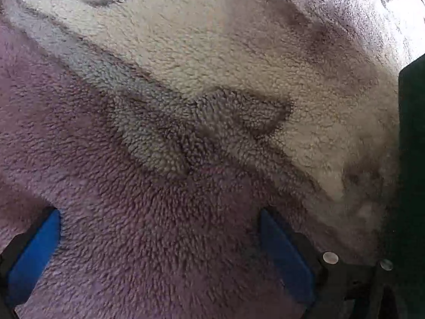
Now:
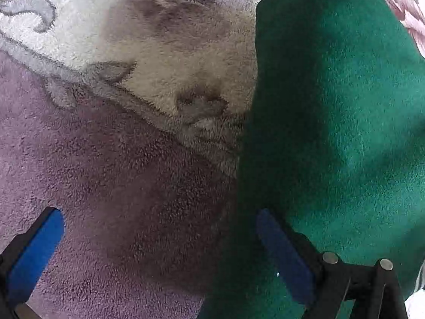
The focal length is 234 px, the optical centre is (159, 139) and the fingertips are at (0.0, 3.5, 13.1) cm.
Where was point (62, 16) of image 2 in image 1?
out of view
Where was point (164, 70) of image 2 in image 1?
[331, 125]
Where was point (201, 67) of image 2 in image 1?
[365, 127]
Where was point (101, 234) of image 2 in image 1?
out of view
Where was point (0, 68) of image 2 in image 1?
[7, 59]
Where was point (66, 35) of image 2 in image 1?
[151, 18]
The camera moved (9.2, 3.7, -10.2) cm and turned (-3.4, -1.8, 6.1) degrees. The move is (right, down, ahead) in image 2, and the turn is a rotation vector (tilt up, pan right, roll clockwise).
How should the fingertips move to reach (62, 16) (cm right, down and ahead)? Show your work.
Match in image 1: out of view, so can't triangulate
Depth by eye ≈ 22.2 cm
Right of the camera ≈ -10.9 cm
Down from the camera ≈ -13.8 cm
From the fingertips = (right, down, depth) - fingertips = (-10.9, -13.8, 22.2) - (0.0, 3.5, 13.1) = (-10.9, -17.3, 9.1) cm
Between the fingers? no
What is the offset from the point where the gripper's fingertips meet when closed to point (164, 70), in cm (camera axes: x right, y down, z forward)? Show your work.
Match in image 1: (331, 125)
Lens distortion: too large to triangulate
Depth by eye ≈ 20.2 cm
Right of the camera = (x - centre x) × depth / focal length = (164 - 159) × 20.2 / 234 = 0.4 cm
Down from the camera = (y - centre y) × depth / focal length = (70 - 139) × 20.2 / 234 = -6.0 cm
From the fingertips = (right, down, depth) - fingertips = (0.4, -6.0, 20.2) - (0.0, 3.5, 13.1) = (0.4, -9.5, 7.1) cm
Between the fingers? no
